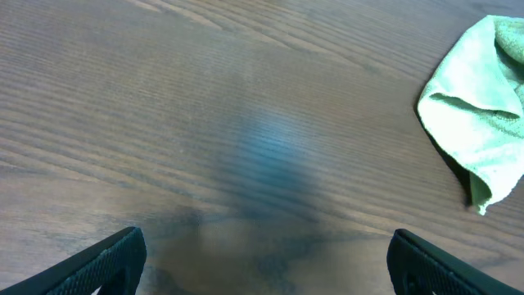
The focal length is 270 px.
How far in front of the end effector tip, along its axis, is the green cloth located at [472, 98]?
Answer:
0.222 m
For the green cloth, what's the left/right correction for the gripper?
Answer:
0.236 m right
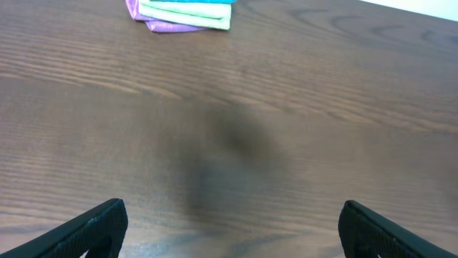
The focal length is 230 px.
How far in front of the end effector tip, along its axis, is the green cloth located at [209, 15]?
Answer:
0.358 m
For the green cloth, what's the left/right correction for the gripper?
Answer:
0.036 m left
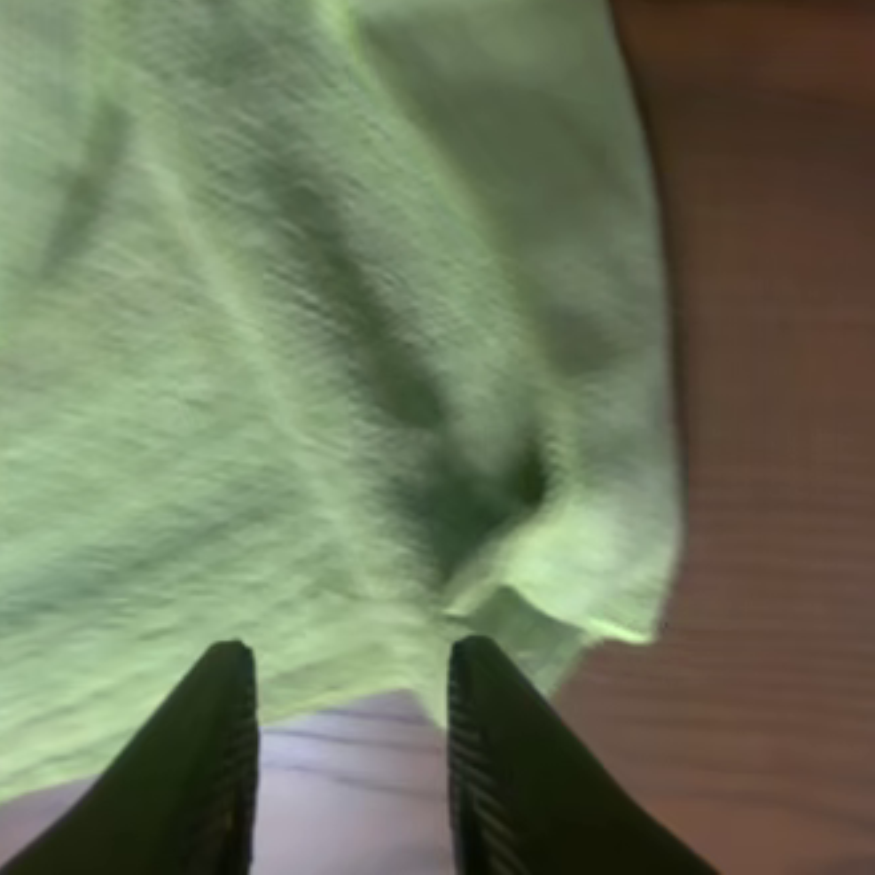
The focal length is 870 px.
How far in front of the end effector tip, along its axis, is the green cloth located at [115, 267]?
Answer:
0.113 m
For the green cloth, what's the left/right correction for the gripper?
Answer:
0.050 m left
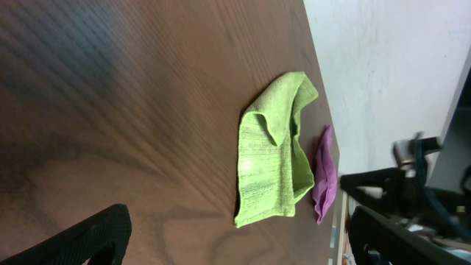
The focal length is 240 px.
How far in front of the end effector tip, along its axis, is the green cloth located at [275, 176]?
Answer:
0.250 m
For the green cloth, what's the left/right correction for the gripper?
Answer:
0.063 m right
